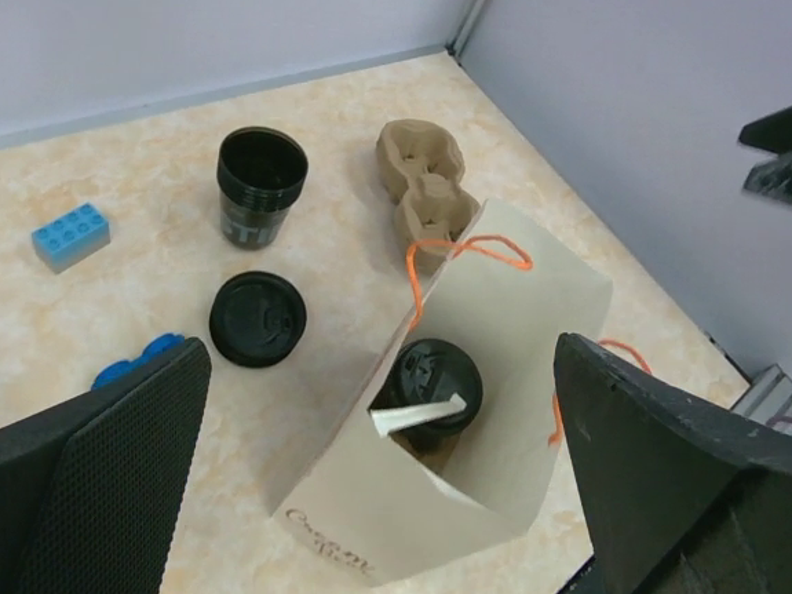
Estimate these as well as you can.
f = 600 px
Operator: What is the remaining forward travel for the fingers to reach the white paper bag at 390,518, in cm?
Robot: ~4.5 cm
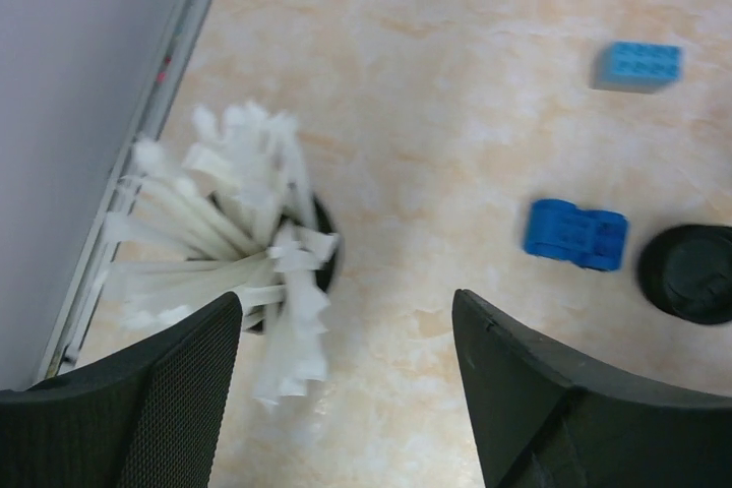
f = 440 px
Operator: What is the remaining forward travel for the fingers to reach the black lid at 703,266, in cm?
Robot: ~16.2 cm
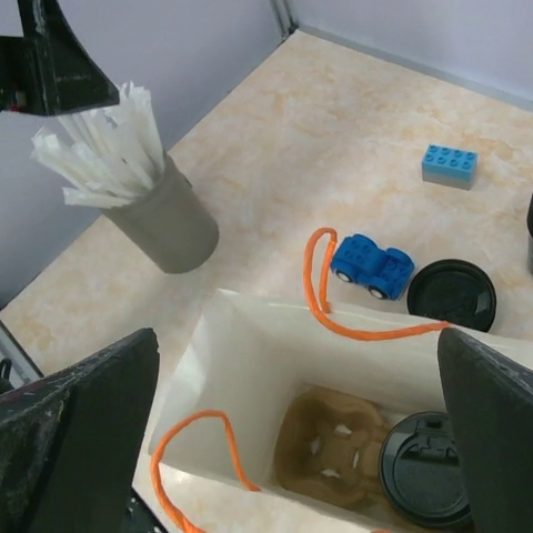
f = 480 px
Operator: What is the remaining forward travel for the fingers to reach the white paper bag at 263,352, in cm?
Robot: ~12.3 cm
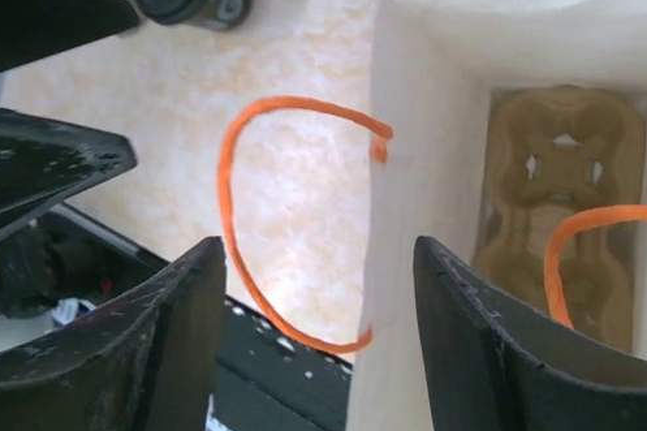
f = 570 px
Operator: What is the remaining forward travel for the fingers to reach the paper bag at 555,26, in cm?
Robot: ~12.1 cm
